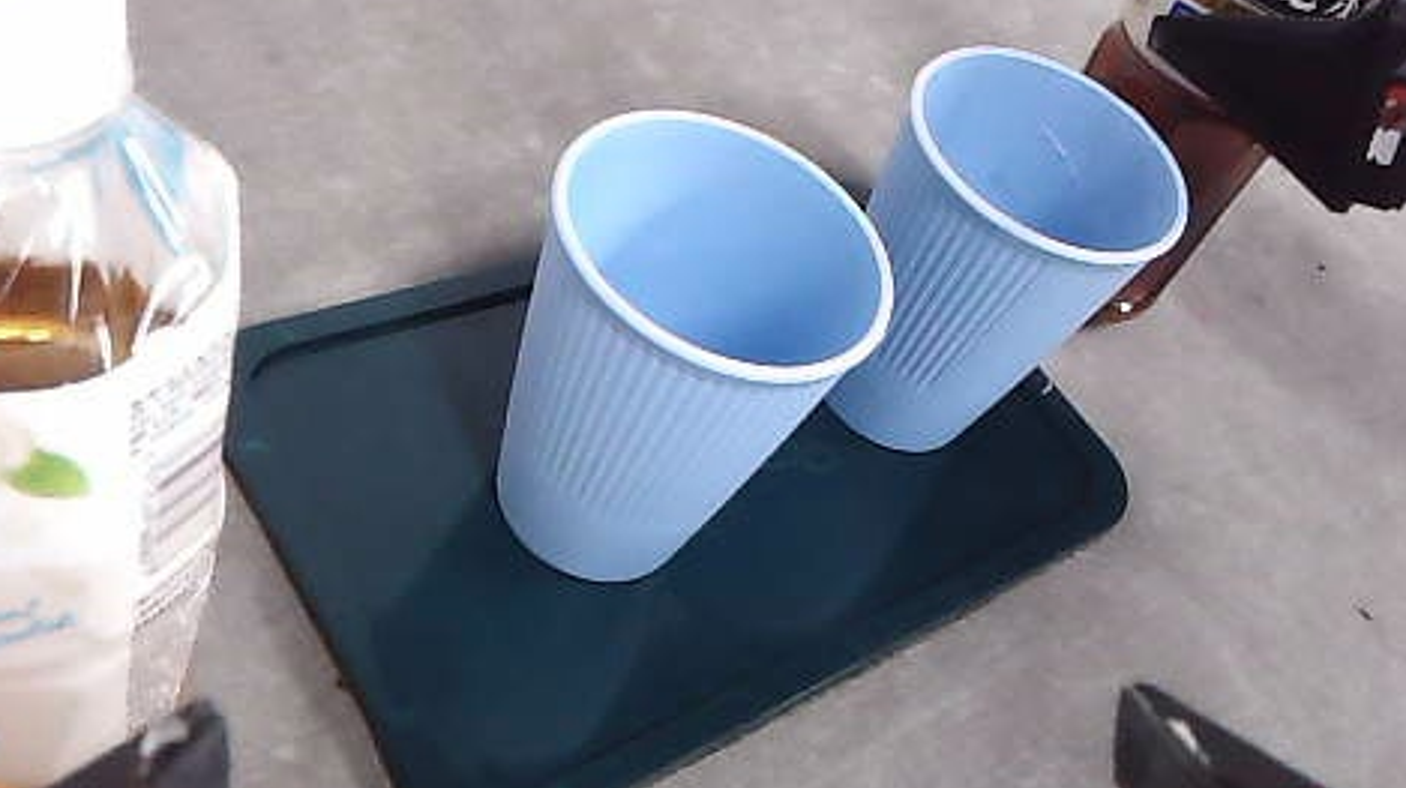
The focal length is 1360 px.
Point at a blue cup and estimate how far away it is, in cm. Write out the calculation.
Position in the image: (708, 283)
Edge pixels: (498, 481), (804, 159)
Span in pixels = √((804 - 498)² + (481 - 159)²) = 444 px
True span ≈ 11.7 cm
Depth = focal length · true span / span in pixels = 1360 · 11.7 / 444 = 35.8 cm
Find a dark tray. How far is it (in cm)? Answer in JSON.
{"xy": [523, 690], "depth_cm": 34.7}
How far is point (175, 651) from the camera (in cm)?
24.0
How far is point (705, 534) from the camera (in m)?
0.397
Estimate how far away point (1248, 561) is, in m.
0.471
